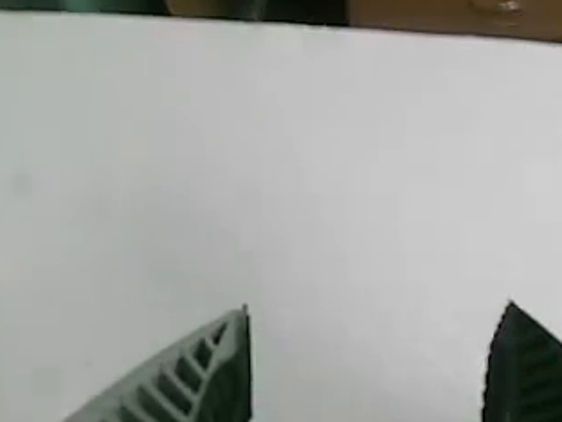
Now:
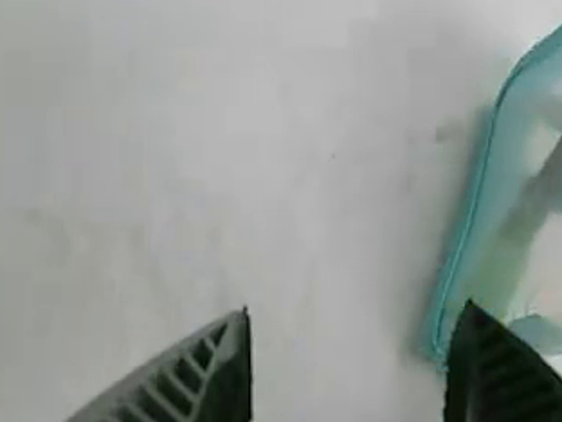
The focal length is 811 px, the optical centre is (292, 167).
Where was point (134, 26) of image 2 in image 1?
[283, 304]
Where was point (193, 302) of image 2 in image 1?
out of view
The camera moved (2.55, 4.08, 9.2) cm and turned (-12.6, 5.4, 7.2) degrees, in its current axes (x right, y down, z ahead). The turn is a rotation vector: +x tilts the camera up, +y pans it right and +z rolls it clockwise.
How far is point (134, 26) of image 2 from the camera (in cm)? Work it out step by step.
Same point in image 1: (283, 304)
Lens distortion: small
With the camera's turn undone = (283, 304) rotated by (12.6, -5.4, -7.2) degrees = (213, 130)
Shift in y = 130 - 26 = 104 px
Pixels from centre = 130 - 167 = -37 px
Depth = (focal length * move down - pixels from centre * move ahead) / shift = (811 * 4.08 - (-37) * 9.2) / 104 = (3308.88 - (-340.4)) / 104 = 3649.28 / 104 = 35.1 cm
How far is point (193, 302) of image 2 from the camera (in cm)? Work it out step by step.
Same point in image 1: out of view, so can't triangulate
Depth: about 30.2 cm
